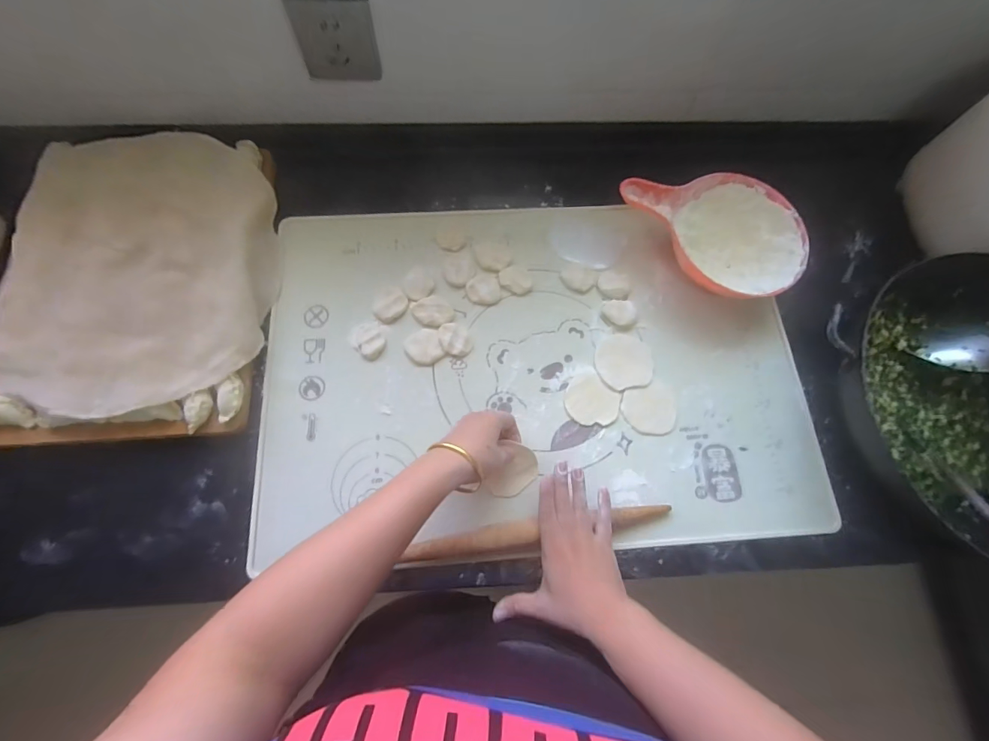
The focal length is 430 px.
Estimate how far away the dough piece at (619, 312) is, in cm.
53.7
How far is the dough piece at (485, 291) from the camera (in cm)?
54.6
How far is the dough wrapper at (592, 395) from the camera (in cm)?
50.9
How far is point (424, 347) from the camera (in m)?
0.516
